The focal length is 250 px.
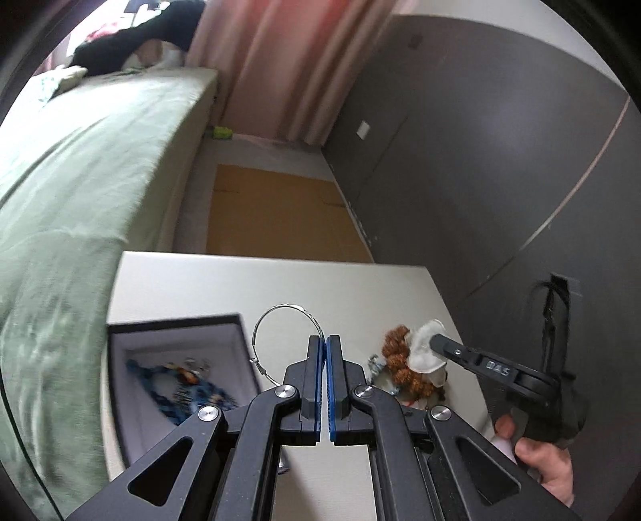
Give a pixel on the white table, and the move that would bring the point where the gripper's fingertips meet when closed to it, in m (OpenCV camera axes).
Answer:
(240, 285), offset (-0.083, -0.027, 0.112)

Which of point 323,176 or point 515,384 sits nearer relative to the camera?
point 515,384

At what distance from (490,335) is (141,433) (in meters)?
0.752

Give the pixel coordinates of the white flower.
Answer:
(425, 353)

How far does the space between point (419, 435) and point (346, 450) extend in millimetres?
157

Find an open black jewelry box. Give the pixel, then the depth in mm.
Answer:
(176, 325), 145 mm

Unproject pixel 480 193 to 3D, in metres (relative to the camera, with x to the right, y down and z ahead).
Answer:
(0.469, -0.250, 0.595)

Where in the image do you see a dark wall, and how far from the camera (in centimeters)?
(481, 160), 57.5 centimeters

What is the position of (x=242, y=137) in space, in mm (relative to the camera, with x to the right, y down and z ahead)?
(-504, -882, 1314)

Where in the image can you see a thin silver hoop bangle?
(281, 311)

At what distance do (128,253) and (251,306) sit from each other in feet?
0.499

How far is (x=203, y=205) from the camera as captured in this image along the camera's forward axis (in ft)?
2.869

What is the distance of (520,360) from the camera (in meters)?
0.464

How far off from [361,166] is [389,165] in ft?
0.727

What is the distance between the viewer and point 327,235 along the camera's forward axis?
104.3 cm

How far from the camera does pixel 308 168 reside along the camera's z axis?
1352 mm

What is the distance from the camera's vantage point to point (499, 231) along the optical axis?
544 mm

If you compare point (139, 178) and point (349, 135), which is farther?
point (349, 135)

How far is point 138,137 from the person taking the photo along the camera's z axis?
0.333 metres

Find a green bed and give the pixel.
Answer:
(80, 168)

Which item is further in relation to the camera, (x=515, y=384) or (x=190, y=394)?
(x=190, y=394)

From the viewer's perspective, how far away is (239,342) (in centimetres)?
15.6

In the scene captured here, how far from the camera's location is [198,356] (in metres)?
0.177
